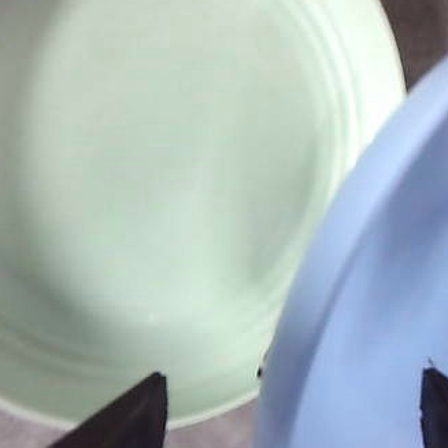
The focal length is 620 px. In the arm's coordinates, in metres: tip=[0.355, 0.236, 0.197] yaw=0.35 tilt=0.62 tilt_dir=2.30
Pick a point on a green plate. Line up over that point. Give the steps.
Green plate: at (103, 150)
Spot straight below the gripper: (295, 391)
Offset right in the picture: about -0.090 m
Offset up in the picture: about 0.082 m
Picture right, in the arm's axes = (cos(yaw), sin(yaw)) = (cos(0.35), sin(0.35)) = (0.939, 0.343)
Picture up, in the arm's axes = (-sin(yaw), cos(yaw)) = (-0.343, 0.939)
Move = offset right * picture right + offset up * picture up = -0.090 * (0.939, 0.343) + 0.082 * (-0.343, 0.939) = (-0.113, 0.046) m
Goal = tip + move = (0.355, 0.236) + (-0.113, 0.046) = (0.242, 0.282) m
Distance to move = sqrt((-0.113)^2 + 0.046^2) = 0.122 m
Lined up before the move (within 0.02 m)? 0.122 >= 0.02, so no
